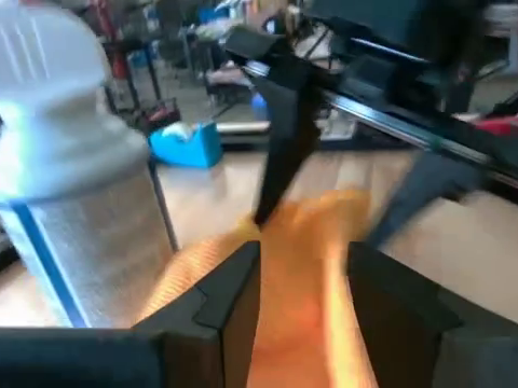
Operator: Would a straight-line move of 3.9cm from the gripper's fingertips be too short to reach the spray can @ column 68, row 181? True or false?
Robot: true
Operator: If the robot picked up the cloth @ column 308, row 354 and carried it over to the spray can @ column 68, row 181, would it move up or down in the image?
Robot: up
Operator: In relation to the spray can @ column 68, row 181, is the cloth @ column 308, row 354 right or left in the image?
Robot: right
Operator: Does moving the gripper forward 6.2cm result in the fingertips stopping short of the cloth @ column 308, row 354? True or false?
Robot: false
